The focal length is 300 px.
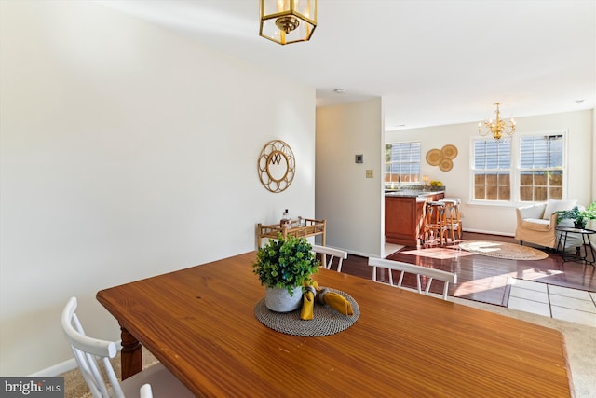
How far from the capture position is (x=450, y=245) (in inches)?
215

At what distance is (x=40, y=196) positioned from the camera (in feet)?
5.93

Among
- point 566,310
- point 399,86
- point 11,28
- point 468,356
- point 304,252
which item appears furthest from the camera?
point 399,86

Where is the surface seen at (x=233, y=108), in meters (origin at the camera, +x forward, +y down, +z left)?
(2.92, -0.88, 0.63)

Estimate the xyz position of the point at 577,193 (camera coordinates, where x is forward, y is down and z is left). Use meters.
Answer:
(5.54, -0.10, -5.17)

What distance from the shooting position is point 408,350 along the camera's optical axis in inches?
36.4

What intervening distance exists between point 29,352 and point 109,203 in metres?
0.99

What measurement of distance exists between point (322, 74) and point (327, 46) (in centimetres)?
72

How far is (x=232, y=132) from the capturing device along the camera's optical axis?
292 cm

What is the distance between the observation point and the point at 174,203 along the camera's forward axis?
8.12 feet

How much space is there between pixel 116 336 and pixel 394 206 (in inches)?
188

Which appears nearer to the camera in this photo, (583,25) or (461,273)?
(583,25)

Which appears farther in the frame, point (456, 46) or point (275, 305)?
point (456, 46)

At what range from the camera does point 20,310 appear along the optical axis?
1.76 metres

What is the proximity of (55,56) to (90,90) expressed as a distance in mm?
246

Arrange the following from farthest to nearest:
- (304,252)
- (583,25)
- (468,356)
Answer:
1. (583,25)
2. (304,252)
3. (468,356)

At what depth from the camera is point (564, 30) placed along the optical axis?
93.6 inches

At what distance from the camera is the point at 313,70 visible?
10.7ft

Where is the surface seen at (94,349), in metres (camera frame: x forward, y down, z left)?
(0.82, 0.41, 0.56)

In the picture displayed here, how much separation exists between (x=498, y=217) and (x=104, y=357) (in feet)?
23.9

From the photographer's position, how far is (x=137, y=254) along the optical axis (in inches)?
89.0

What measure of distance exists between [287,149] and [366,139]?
59.6 inches

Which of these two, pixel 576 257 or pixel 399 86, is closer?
pixel 399 86
